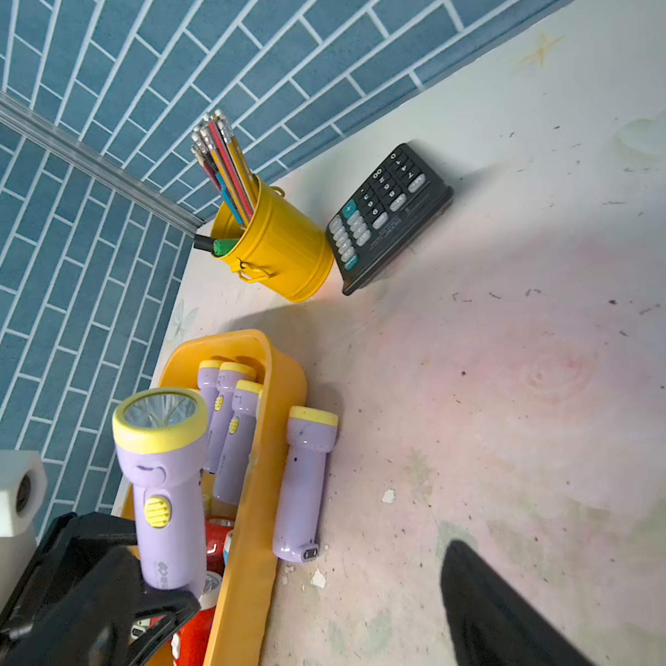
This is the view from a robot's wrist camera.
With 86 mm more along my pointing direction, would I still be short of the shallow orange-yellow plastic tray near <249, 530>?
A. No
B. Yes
B. Yes
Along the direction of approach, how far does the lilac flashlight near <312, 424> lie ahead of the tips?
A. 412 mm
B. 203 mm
B. 203 mm
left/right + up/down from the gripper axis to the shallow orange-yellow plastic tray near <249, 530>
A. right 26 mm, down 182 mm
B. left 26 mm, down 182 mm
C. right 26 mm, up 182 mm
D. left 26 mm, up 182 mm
B. left 26 mm, down 182 mm
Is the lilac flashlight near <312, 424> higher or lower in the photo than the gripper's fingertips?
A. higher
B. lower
A. higher
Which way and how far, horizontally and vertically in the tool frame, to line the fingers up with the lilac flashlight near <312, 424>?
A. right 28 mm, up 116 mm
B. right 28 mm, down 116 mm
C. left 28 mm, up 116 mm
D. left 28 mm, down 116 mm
B. right 28 mm, down 116 mm
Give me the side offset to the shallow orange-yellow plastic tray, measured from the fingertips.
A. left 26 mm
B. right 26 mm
A. left 26 mm
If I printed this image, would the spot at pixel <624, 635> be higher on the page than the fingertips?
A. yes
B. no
B. no
